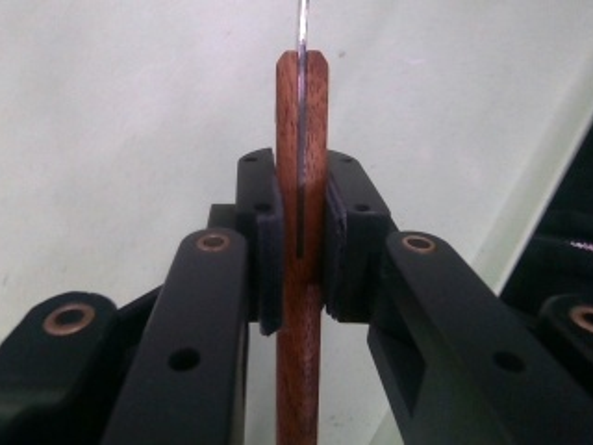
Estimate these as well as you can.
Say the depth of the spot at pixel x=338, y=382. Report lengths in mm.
156
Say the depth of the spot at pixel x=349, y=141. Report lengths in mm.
173
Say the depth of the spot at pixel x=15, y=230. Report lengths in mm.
135
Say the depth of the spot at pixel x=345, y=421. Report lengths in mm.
154
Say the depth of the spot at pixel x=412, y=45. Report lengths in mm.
189
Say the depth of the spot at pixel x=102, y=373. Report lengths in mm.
56
